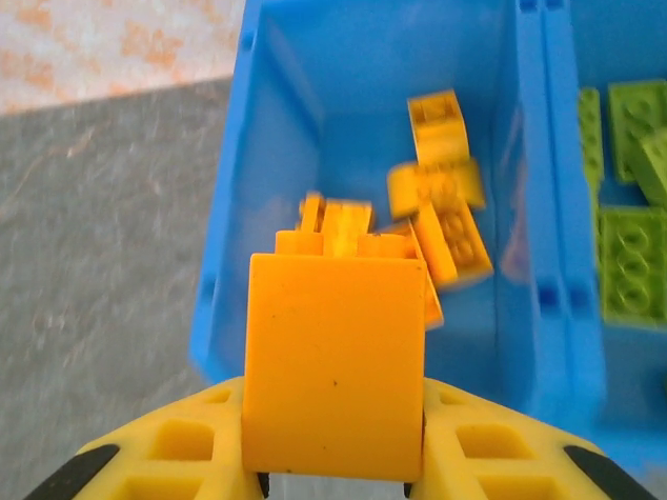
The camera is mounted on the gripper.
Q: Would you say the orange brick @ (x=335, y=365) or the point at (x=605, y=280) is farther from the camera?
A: The point at (x=605, y=280)
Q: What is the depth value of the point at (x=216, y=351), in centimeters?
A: 19 cm
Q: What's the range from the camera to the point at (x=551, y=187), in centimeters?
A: 16 cm
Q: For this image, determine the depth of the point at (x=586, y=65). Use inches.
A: 10 in
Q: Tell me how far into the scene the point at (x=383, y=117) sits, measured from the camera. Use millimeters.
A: 309 mm
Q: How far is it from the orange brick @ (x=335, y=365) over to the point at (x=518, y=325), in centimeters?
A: 15 cm
